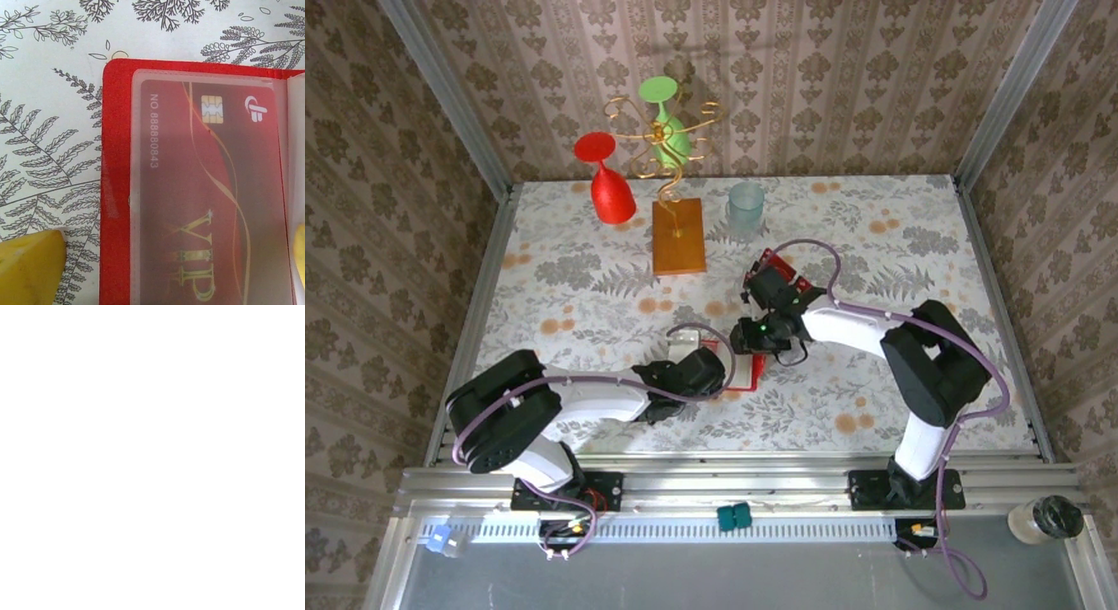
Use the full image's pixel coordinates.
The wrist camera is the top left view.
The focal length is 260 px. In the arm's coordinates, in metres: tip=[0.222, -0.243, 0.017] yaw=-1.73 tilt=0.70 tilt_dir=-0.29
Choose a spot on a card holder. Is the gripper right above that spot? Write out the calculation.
Card holder: pixel (118, 185)
Where the gripper would land: (177, 238)
Error right in the picture ≈ -0.021 m
Error up in the picture ≈ 0.020 m
Picture right, in the arm's axes = (cos(yaw), sin(yaw)) = (cos(-1.73), sin(-1.73)) = (-0.159, -0.987)
Picture up, in the arm's axes = (-sin(yaw), cos(yaw)) = (0.987, -0.159)
Move = error right × picture right + error up × picture up = -0.021 × (-0.159, -0.987) + 0.020 × (0.987, -0.159) = (0.023, 0.018) m
Target = tip + move = (0.222, -0.243) + (0.023, 0.018) = (0.245, -0.225) m
Distance to move = √(0.023² + 0.018²) = 0.029 m
Lined up (within 0.02 m)? 0.029 ≥ 0.02, so no
